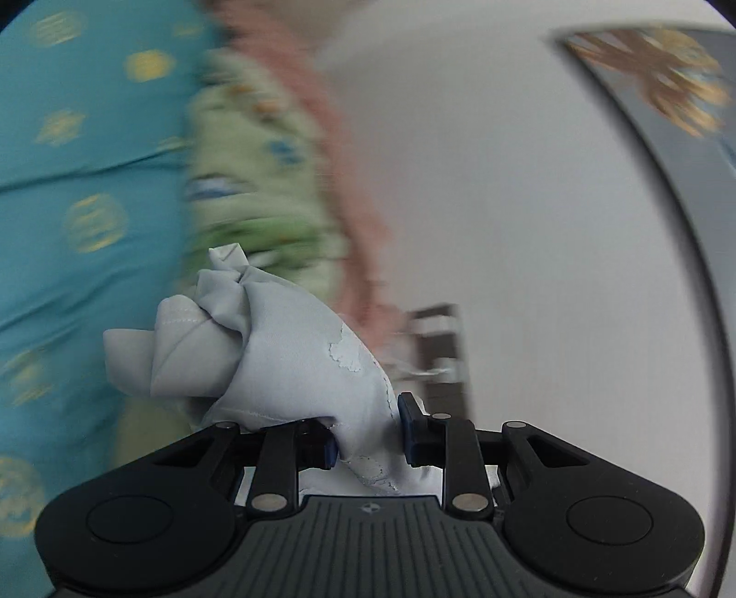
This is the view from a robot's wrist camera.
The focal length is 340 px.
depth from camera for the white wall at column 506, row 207 Approximately 611 mm.
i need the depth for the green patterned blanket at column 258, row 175 Approximately 472 mm.
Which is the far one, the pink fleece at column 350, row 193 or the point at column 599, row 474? The pink fleece at column 350, row 193.
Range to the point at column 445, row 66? Approximately 765 mm.
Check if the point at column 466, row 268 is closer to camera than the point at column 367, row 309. No.
